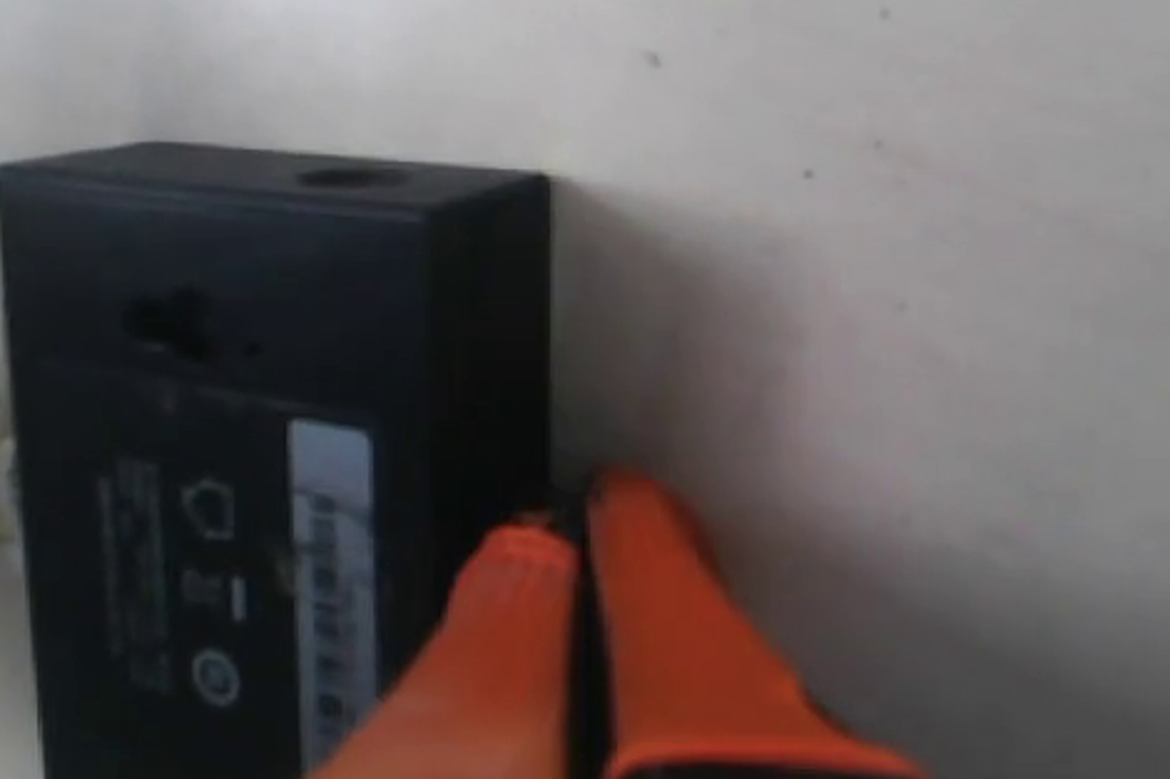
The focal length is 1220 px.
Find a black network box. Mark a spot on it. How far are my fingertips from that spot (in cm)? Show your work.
Where the fingertips would meet: at (591, 595), depth: about 12.0 cm
Black network box: at (282, 357), depth: about 11.6 cm
Forward = object depth - fingertip depth = 11.6 - 12.0 = -0.4 cm
Right of the fingertips: about -2.9 cm
Down from the fingertips: about -2.4 cm
Total distance = sqrt(forward^2 + right^2 + down^2) = sqrt((-0.4)^2 + (-2.9)^2 + (-2.4)^2) = 3.8 cm
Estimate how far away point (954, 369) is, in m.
0.114
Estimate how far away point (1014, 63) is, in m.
0.106
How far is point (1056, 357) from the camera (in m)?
0.109
